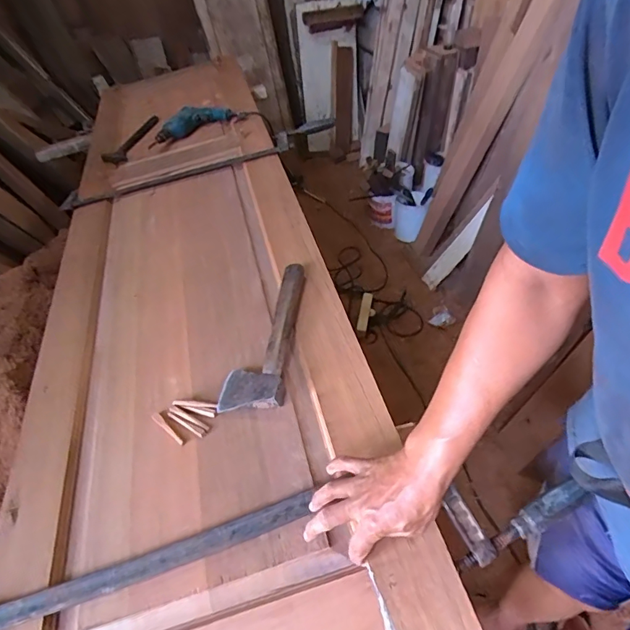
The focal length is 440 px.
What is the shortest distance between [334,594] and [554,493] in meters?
0.295

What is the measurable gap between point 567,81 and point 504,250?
18.0 cm

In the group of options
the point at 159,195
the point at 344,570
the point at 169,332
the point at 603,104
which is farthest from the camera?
the point at 159,195

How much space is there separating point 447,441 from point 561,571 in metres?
0.413

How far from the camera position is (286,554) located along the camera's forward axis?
1.858 feet

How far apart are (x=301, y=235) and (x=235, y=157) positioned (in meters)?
0.524

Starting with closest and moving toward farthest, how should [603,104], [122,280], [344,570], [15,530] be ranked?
[603,104] → [344,570] → [15,530] → [122,280]

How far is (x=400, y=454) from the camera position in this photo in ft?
1.651

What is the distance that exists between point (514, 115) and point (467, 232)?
18.08 inches

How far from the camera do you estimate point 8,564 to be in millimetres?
603

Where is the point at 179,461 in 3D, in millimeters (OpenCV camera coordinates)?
(-208, 225, 680)

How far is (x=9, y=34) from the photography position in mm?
2040

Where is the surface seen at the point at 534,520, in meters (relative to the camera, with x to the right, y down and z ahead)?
(0.264, 0.248, 0.533)

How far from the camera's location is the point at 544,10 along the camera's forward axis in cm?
153.1

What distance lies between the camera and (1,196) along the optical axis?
62.02 inches

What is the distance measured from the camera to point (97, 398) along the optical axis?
0.772m

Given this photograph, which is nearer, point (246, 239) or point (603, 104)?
point (603, 104)

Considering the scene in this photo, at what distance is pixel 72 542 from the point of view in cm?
62.0

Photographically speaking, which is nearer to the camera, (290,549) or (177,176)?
(290,549)

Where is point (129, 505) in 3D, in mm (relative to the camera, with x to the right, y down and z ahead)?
(-269, 276, 641)

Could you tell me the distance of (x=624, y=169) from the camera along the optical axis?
0.240 meters

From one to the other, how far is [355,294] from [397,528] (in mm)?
1493

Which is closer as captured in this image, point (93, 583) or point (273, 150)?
point (93, 583)
